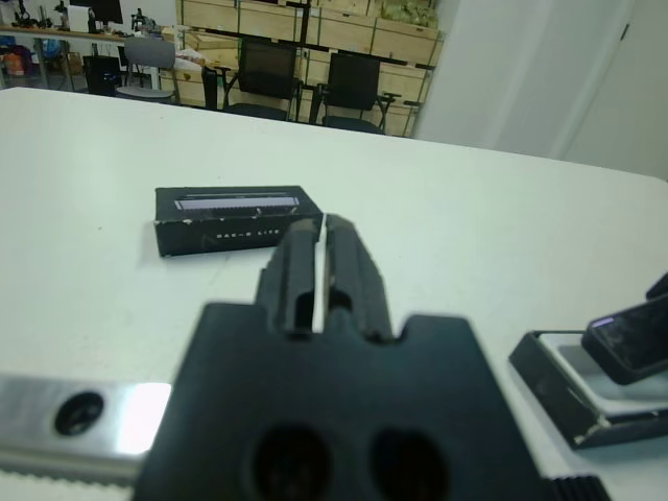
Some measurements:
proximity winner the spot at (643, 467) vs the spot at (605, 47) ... The spot at (643, 467).
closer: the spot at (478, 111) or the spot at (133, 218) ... The spot at (133, 218).
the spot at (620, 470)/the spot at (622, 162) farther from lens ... The spot at (622, 162).
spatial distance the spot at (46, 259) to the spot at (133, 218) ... 2.4 inches.
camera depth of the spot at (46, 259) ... 6.9 inches.
